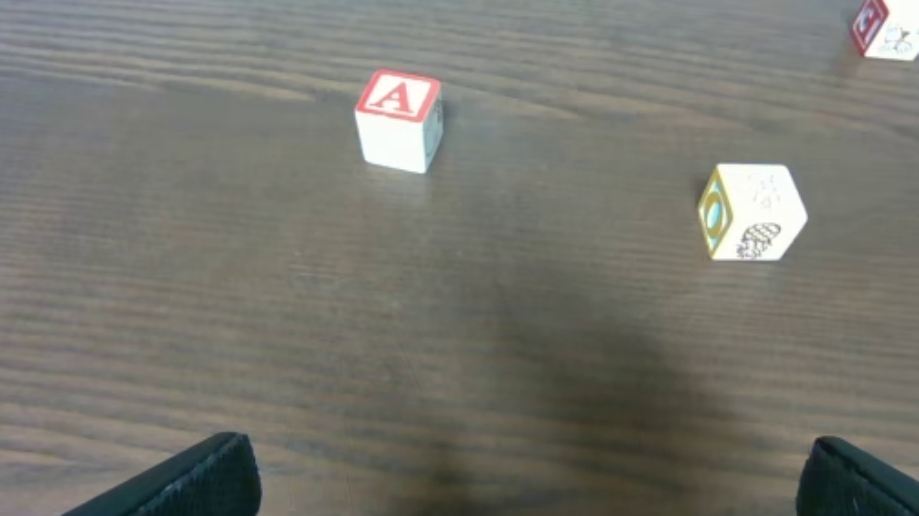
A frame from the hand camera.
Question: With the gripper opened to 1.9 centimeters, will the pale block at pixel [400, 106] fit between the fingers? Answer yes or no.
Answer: No.

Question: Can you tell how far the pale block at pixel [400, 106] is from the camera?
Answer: About 25.1 centimeters from the camera.

